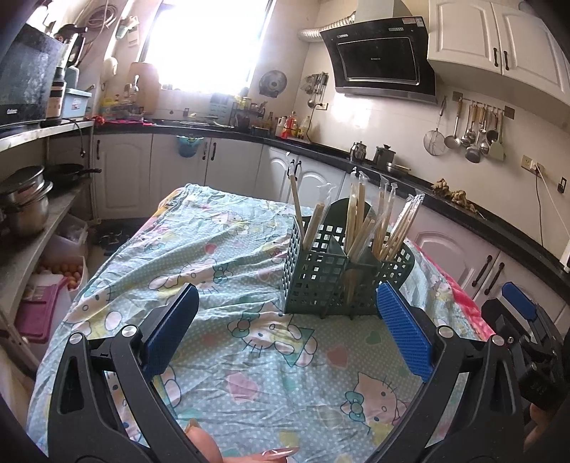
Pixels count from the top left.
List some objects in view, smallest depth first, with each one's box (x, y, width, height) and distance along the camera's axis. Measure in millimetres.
1. green plastic utensil basket: [283, 198, 132, 119]; 271 mm
2. metal ladle: [444, 98, 18, 51]; 950 mm
3. metal mesh strainer: [423, 97, 23, 59]; 1036 mm
4. metal cooking pot: [372, 144, 23, 24]; 1239 mm
5. wooden cutting board: [126, 62, 35, 52]; 1263 mm
6. metal cooking pot: [349, 141, 18, 22]; 1297 mm

